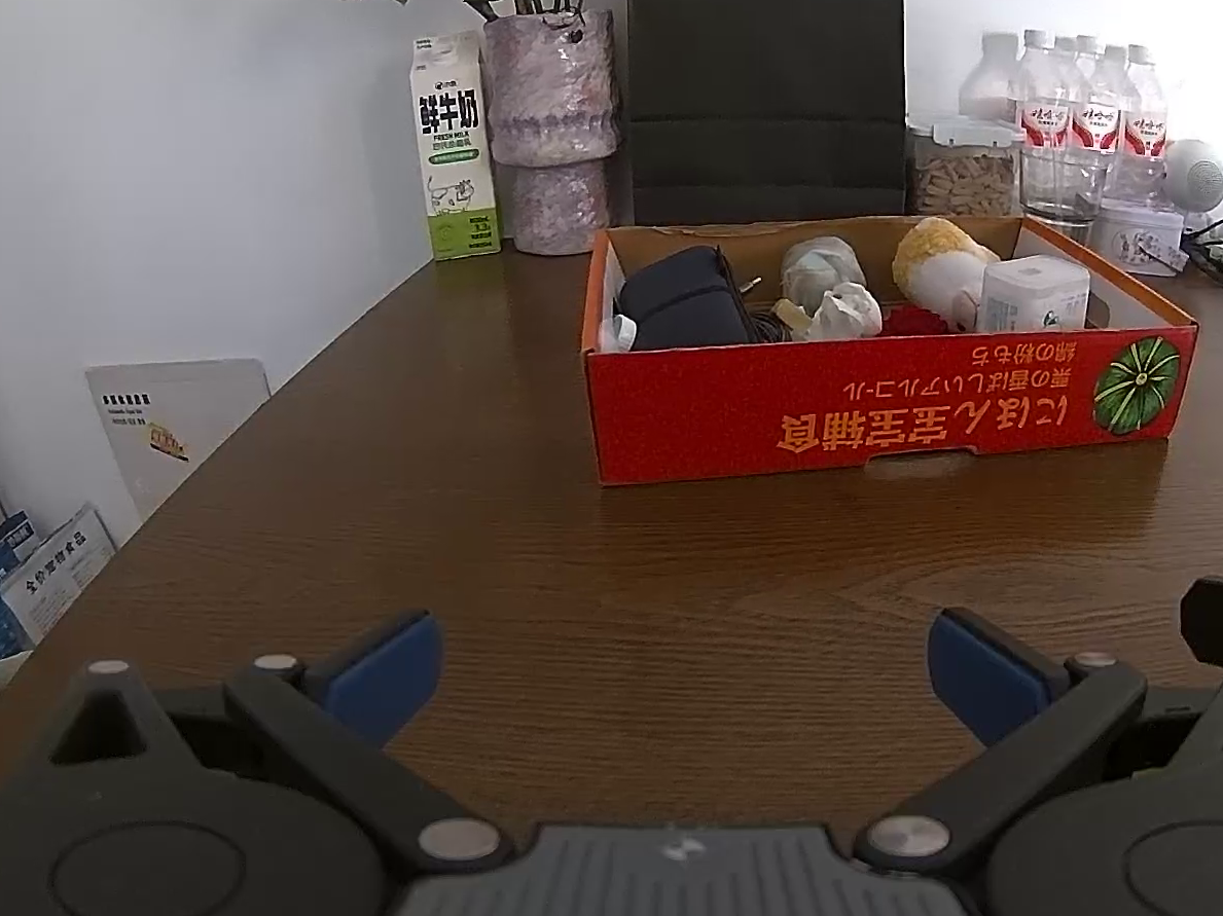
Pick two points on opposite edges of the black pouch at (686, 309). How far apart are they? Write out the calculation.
Physical size ≈ 6.2 cm
Opposite edges: (636, 332), (736, 288)
Apparent size = sqrt((736 - 636)^2 + (332 - 288)^2) = 109 px
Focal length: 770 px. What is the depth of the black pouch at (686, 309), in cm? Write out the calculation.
Depth = focal length * physical size / apparent size = 770 * 6.2 / 109 = 43.8 cm
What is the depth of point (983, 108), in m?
0.717
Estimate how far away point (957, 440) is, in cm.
37.1
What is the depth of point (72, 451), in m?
1.106
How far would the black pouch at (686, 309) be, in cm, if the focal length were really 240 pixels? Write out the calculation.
Depth = focal length * physical size / apparent size = 240 * 6.2 / 109 = 13.7 cm
